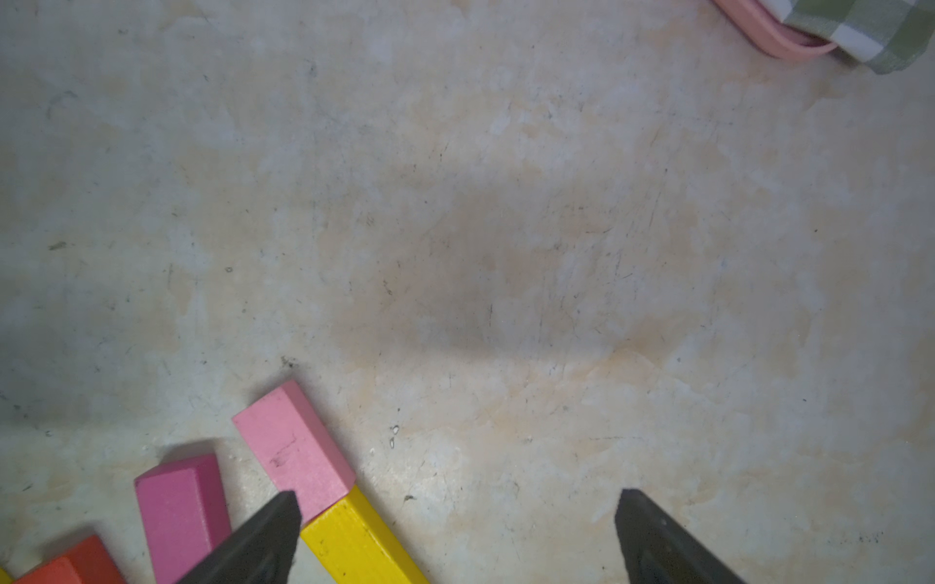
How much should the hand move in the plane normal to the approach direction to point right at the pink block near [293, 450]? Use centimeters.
The gripper should go 8.1 cm left and 3.9 cm down.
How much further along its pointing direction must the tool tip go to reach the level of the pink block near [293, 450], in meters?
The pink block near [293, 450] is 0.047 m ahead.
